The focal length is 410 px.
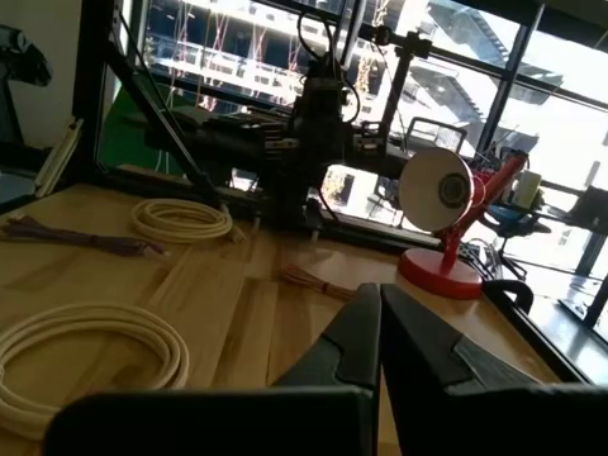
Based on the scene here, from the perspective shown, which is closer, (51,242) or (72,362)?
(72,362)

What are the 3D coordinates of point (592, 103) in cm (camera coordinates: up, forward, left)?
(106.5, 324.8, -245.4)

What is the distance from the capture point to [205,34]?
317.0 centimetres

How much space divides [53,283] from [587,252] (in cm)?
391.5

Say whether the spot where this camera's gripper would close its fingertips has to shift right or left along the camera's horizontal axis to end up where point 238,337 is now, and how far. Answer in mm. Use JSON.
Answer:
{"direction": "left", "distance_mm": 87}

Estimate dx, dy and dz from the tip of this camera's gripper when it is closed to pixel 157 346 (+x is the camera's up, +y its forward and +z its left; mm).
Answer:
(-86, 268, 149)

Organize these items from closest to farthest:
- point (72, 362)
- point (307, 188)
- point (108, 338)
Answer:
point (72, 362), point (108, 338), point (307, 188)

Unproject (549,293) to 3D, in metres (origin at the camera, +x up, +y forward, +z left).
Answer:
(-0.564, 3.334, -2.115)

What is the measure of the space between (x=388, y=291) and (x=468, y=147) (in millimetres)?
3688

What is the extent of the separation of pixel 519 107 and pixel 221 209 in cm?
339.0

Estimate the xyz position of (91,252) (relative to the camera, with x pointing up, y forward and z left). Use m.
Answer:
(-0.030, 0.524, 0.255)

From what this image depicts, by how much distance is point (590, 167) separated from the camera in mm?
3362

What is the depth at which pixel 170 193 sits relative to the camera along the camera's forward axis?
2.524 feet

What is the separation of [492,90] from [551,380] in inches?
133.35

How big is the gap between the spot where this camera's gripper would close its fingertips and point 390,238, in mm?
738

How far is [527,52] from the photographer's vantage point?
323.7 centimetres

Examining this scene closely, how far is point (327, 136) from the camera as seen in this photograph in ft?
1.942

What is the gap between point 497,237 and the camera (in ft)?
9.588

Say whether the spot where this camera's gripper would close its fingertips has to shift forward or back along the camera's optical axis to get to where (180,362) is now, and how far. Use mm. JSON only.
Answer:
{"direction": "forward", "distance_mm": 249}

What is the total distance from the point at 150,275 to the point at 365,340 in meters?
0.472

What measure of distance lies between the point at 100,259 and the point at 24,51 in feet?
1.899

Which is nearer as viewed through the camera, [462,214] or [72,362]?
[72,362]

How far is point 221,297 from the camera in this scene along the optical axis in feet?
1.617

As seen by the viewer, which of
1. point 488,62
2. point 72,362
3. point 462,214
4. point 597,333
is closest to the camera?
point 72,362

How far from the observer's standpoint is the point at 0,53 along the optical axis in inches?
31.27

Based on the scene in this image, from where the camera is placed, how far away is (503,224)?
2.728 metres

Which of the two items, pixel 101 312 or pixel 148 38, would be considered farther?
pixel 148 38
